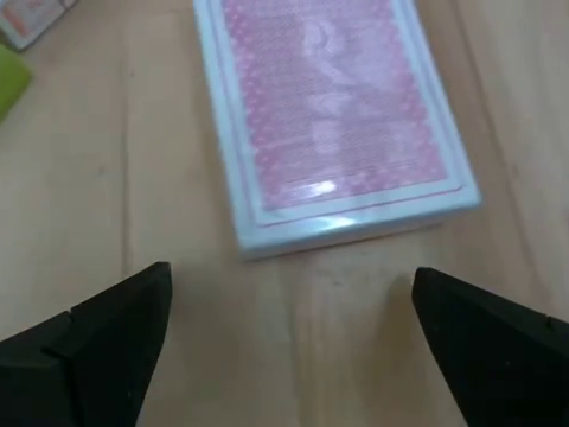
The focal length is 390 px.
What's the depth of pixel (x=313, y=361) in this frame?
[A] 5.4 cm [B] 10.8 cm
B
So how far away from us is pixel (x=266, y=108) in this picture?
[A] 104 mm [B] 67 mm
A
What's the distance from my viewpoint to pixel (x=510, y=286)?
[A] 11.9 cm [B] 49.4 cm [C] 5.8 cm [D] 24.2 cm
A
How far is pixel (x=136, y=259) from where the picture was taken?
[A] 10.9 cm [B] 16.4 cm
A
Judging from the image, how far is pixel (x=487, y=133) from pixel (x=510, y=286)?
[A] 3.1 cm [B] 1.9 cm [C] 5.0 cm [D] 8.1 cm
C
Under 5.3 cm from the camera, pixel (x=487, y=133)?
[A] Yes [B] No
B
